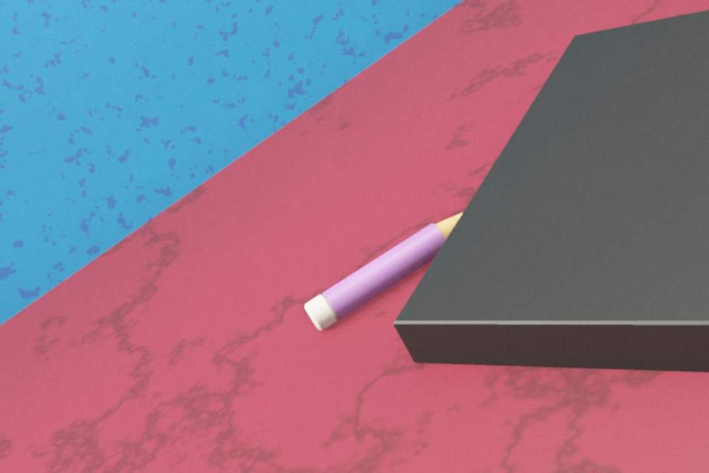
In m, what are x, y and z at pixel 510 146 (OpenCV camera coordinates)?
(0.063, -0.036, 0.404)

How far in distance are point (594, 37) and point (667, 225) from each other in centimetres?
15.9

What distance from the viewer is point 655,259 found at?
1.008ft

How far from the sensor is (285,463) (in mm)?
340

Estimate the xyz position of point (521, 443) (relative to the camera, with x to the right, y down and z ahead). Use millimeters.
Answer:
(50, 61, 299)

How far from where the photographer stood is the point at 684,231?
0.312m

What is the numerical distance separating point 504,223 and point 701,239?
0.248ft

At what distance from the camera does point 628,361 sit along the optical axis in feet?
0.985

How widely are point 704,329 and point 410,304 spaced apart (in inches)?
4.06

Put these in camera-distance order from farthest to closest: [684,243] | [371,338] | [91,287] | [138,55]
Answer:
[138,55] → [91,287] → [371,338] → [684,243]

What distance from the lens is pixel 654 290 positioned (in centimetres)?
29.6

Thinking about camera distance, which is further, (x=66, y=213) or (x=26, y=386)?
(x=66, y=213)

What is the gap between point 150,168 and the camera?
0.704 m

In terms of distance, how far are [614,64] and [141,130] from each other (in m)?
0.374

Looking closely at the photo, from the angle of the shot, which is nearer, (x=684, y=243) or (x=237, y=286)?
(x=684, y=243)

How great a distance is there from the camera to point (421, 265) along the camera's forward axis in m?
0.397

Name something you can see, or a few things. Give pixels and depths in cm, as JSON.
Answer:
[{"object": "marker", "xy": [379, 274], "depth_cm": 39.1}]

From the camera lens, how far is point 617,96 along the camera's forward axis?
399mm
